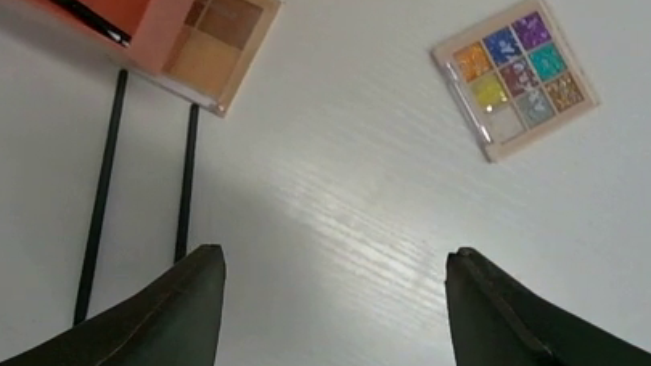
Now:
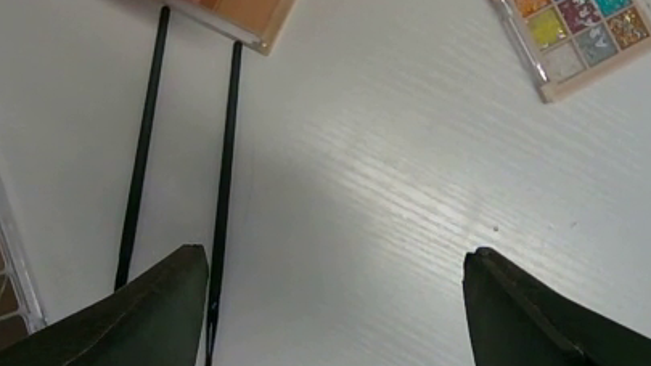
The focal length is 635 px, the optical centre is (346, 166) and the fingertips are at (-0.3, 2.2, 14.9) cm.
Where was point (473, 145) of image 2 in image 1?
[422, 203]
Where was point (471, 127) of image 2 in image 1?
[420, 186]
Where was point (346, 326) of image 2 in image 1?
out of view
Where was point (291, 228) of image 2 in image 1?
[247, 286]
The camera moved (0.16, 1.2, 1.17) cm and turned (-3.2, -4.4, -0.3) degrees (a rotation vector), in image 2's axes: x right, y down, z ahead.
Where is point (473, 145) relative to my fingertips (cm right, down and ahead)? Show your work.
In image 1: (422, 203)
Lens distortion: small
Corrected for the turn = (422, 203) rotated by (3.2, 4.4, 0.3) degrees = (472, 168)
Parallax in y = 168 - 145 = 23 px
Pixels from centre = 168 - 166 = 2 px
Depth = (focal length × move down - pixels from centre × move ahead) / parallax = (635 × 1.2 - 2 × 1.17) / 23 = (762 - 2.34) / 23 = 759.66 / 23 = 33.0 cm
Right of the camera = (x - centre x) × depth / focal length = (473 - 346) × 33.0 / 635 = 6.6 cm
Down from the camera = (y - centre y) × depth / focal length = (145 - 166) × 33.0 / 635 = -1.1 cm
From the fingertips = (right, down, depth) - fingertips = (6.6, -1.1, 33.0) - (-0.3, 2.2, 14.9) = (6.9, -3.3, 18.1) cm
Would the fingertips close on that exact spot? no
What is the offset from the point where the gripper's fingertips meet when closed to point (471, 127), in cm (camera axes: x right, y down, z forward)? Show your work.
In image 1: (420, 186)
Lens distortion: small
Corrected for the turn = (420, 186) rotated by (3.2, 4.4, 0.3) degrees = (470, 151)
Parallax in y = 151 - 127 = 24 px
Pixels from centre = 151 - 166 = -15 px
Depth = (focal length × move down - pixels from centre × move ahead) / parallax = (635 × 1.2 - (-15) × 1.17) / 24 = (762 - (-17.55)) / 24 = 779.55 / 24 = 32.5 cm
Right of the camera = (x - centre x) × depth / focal length = (471 - 346) × 32.5 / 635 = 6.4 cm
Down from the camera = (y - centre y) × depth / focal length = (127 - 166) × 32.5 / 635 = -2.0 cm
From the fingertips = (right, down, depth) - fingertips = (6.4, -2.0, 32.5) - (-0.3, 2.2, 14.9) = (6.7, -4.2, 17.6) cm
Would the fingertips close on that exact spot? no
